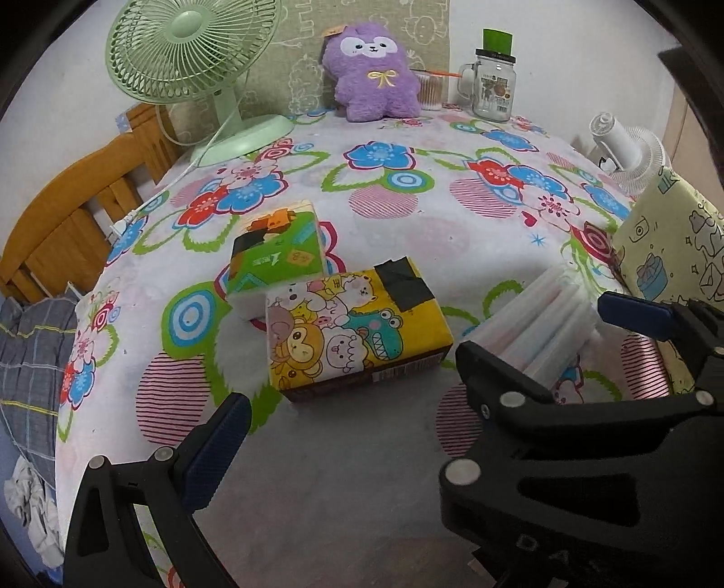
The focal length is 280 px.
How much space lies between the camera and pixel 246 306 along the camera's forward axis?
136 millimetres

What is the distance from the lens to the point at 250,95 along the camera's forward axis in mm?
359

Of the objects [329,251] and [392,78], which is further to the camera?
[392,78]

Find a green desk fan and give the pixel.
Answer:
(190, 49)

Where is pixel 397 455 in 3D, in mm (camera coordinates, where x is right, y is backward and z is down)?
(13, -103, 57)

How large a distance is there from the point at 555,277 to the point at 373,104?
35.5cm

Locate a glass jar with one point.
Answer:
(492,86)

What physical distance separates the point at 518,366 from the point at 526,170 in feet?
0.847

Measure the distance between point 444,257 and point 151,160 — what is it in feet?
1.819

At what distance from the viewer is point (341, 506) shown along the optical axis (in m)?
0.092

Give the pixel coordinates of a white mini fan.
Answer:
(628, 154)

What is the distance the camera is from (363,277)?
0.416 ft

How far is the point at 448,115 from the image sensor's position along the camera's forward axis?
367 mm

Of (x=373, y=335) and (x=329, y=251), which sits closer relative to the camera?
(x=373, y=335)

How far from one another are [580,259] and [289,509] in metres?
0.239

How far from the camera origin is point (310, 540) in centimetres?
8.3

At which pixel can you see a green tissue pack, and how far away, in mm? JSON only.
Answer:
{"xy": [275, 248], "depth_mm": 140}

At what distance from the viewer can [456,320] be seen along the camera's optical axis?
13.8cm

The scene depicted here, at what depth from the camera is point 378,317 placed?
0.114 metres

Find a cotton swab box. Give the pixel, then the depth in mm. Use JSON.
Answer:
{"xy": [430, 92], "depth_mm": 364}

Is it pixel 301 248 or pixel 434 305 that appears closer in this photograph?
pixel 434 305

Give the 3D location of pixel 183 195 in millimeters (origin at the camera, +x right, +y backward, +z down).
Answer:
(-214, -255, -143)

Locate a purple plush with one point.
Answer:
[373, 74]
